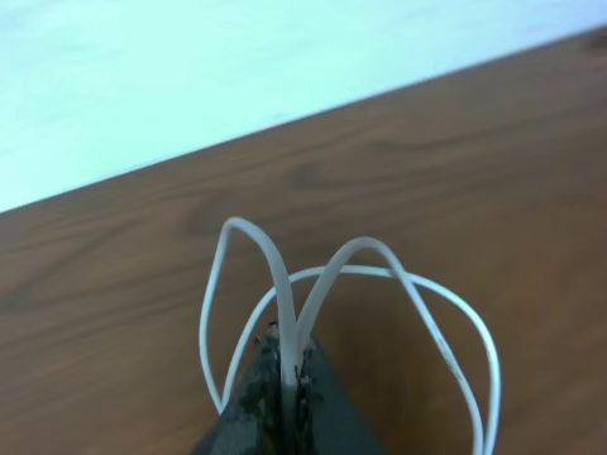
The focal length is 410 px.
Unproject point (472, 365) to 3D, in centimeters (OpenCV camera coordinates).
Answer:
(8.8, 7.2, 22.0)

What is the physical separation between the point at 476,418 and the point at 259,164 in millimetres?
243

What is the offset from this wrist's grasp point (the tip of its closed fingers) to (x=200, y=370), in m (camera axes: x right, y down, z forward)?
(-0.053, 0.047, 0.134)

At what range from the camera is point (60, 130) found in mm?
303

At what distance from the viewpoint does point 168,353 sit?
0.781 feet

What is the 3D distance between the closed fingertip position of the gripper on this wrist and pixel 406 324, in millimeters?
160

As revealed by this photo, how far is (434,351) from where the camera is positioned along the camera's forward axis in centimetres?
22.7

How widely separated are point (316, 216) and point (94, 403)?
185 millimetres

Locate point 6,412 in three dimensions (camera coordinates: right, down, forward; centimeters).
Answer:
(-16.8, 10.5, 22.0)

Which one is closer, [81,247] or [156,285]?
[156,285]

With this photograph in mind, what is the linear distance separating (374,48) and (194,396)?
0.314 m

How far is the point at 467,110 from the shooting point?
0.378 m

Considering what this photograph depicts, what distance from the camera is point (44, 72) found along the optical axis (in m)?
0.275

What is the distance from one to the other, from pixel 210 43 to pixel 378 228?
0.188 meters

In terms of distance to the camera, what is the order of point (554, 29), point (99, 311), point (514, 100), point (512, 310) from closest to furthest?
point (512, 310) < point (99, 311) < point (514, 100) < point (554, 29)

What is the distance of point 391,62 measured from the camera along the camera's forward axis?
0.381 metres

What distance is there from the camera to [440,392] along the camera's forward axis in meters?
0.212

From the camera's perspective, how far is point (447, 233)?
283 mm

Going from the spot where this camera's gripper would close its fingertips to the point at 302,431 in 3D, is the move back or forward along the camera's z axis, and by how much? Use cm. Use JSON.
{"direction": "back", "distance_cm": 3.4}

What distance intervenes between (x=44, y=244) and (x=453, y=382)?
0.992 feet

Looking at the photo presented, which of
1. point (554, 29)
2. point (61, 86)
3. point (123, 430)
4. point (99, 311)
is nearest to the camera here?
point (123, 430)

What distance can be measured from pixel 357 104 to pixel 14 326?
0.336 m

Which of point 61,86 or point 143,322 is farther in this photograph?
point 61,86

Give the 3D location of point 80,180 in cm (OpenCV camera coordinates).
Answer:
(-18.9, -4.0, 33.4)

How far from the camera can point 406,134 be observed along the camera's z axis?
363 mm

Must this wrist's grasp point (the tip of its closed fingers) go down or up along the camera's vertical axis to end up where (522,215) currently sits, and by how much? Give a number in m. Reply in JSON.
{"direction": "up", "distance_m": 0.043}

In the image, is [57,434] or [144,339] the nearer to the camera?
[57,434]
